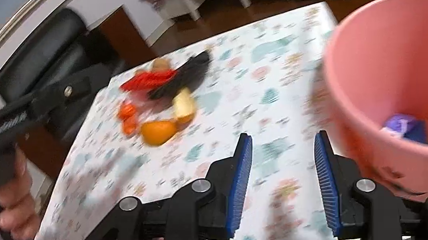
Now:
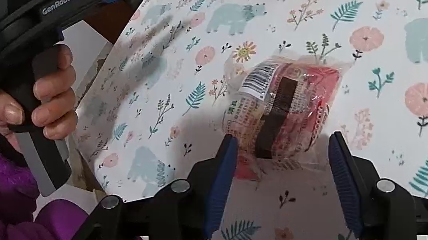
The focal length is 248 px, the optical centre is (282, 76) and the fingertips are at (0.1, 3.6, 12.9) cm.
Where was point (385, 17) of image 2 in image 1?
[216, 152]
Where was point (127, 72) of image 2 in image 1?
[69, 207]
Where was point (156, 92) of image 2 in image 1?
[91, 222]
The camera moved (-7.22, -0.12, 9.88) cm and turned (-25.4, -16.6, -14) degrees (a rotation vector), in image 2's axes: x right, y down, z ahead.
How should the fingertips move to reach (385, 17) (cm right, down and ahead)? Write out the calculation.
Same point in image 1: (216, 152)
Lens distortion: too large to triangulate
Depth by eye ≈ 16.2 cm
Right of the camera ≈ 7.3 cm
Down from the camera ≈ -4.2 cm
From the fingertips = (right, down, depth) − fingertips = (7.3, -4.2, 16.2) − (0.1, 3.6, 12.9) = (7.2, -7.8, 3.3) cm
Would the fingertips close on that exact spot? no
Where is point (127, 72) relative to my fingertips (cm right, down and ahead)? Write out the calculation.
Same point in image 1: (69, 207)
Lens distortion: too large to triangulate
Depth by eye ≈ 27.2 cm
Right of the camera ≈ -19.9 cm
Down from the camera ≈ -0.5 cm
From the fingertips = (right, down, depth) − fingertips = (-19.9, -0.5, 27.2) − (0.1, 3.6, 12.9) = (-20.0, -4.1, 14.3) cm
Would the fingertips close on that exact spot? no
